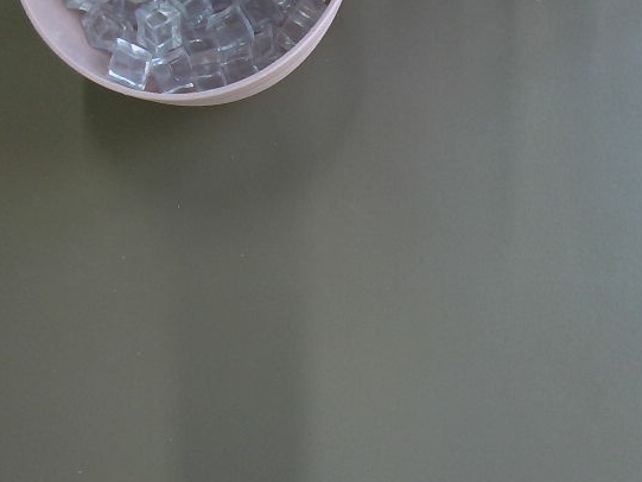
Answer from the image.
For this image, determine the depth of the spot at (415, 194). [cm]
The camera is 37.9 centimetres from the spot at (415, 194).
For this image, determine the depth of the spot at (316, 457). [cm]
The camera is 37.8 centimetres from the spot at (316, 457).
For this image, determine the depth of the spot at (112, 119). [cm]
The camera is 39.9 centimetres from the spot at (112, 119).
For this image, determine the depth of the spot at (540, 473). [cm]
The camera is 36.5 centimetres from the spot at (540, 473).
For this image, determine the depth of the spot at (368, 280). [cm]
The camera is 38.0 centimetres from the spot at (368, 280).
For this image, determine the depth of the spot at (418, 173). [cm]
The camera is 38.0 centimetres from the spot at (418, 173).
